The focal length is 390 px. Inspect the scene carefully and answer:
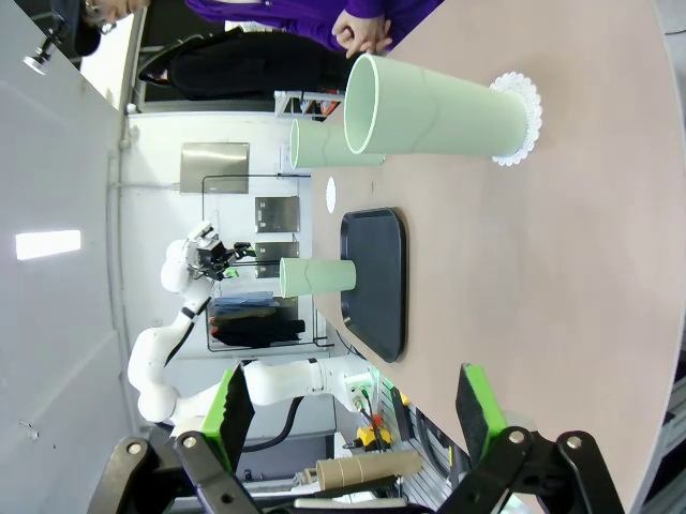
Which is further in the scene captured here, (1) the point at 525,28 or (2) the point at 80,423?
(2) the point at 80,423

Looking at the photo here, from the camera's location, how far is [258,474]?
4.80 metres

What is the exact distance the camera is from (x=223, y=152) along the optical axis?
13.920ft

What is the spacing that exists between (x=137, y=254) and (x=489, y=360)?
14.708 ft

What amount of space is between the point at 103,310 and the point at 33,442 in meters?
1.92

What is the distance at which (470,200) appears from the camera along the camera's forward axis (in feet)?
1.41

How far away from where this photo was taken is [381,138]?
29.4cm

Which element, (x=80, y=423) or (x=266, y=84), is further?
(x=80, y=423)

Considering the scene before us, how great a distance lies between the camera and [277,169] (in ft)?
14.58

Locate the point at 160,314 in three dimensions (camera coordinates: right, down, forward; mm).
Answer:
(-2196, 546, 4157)

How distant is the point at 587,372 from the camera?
268 millimetres

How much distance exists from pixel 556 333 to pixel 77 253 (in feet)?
12.03

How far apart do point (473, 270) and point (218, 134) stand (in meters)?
4.42

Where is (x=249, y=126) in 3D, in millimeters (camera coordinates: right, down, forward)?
(-1178, -1665, 4307)

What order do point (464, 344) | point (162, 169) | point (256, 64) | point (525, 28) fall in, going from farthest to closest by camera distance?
point (162, 169) → point (256, 64) → point (464, 344) → point (525, 28)

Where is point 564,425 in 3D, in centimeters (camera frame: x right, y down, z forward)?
(19.1, 14.0, 28.8)

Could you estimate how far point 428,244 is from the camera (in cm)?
53.4

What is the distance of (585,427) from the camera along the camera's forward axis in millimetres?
264

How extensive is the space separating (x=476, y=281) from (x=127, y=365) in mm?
4627

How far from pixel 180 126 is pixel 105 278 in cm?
194.1

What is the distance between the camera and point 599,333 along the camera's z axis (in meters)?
0.26

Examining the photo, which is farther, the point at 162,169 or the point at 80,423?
the point at 162,169

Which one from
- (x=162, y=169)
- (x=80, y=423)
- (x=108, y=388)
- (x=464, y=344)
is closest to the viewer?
(x=464, y=344)
